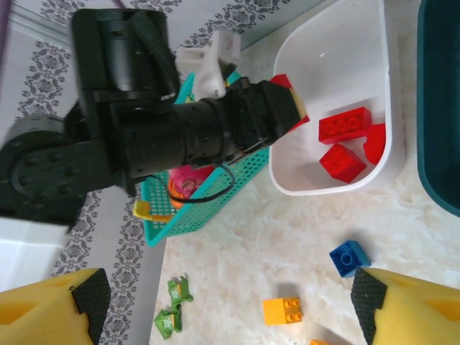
1. If the camera were rotated 180 degrees about its viewing axis, would the red lego at pixel [341, 162] appear to the left of the gripper? Format: JSON
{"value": "yes"}
2. Where would the blue lego at pixel [348, 256] land, top or bottom, once the image is given a quarter-turn clockwise? Format: JSON
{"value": "bottom"}
3. From the camera's point of view, which way should the gripper move to reach the blue lego at pixel [348, 256], right or left? Format: JSON
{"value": "right"}
